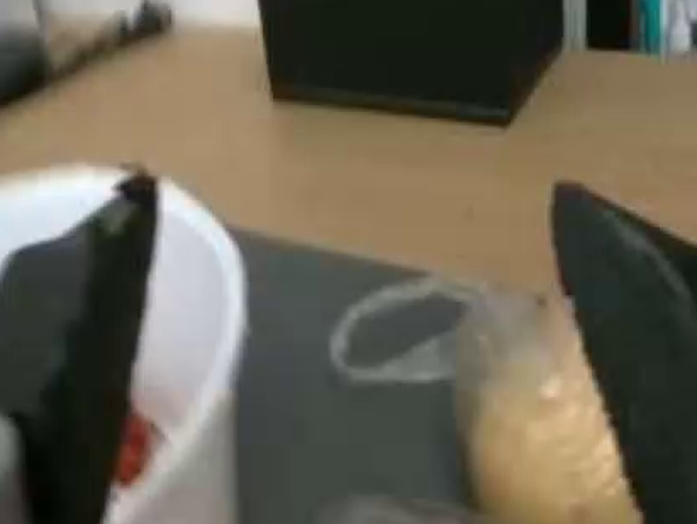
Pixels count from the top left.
Tell me if the surface at (19,209) is farther away than the surface at (411,89). Answer in JSON.
Answer:
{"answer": false}
When you look at this picture and think about how far things are from the camera, which would you say is nearer, the surface at (485,348) or the surface at (669,421)? Answer in JSON.
Answer:
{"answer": "surface at (669,421)"}
How far from the camera would you say the surface at (258,168) is, in cm? No need to be exact. Answer in JSON.
Answer:
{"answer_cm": 59}
At what distance from the camera does the surface at (485,441) appear, in cm? No need to be exact. Answer in JSON.
Answer:
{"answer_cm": 31}
What depth would a depth sensor at the camera report for the surface at (557,143), in cm? No need to be exact. Answer in JSON.
Answer:
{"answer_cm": 55}
Work out how far the surface at (485,441) is from the surface at (485,348). Use cm. No need to be exact. Answer in JSON.
Answer:
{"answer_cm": 3}
If I drew a straight line from the surface at (557,143) to the surface at (669,421), how long would it be, in cm? No need to be exact. Answer in JSON.
Answer:
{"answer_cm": 46}
Estimate the real-world distance between the surface at (411,89) and the surface at (258,168). Use cm. No need to be exact. Answer in JSON.
Answer:
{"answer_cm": 12}
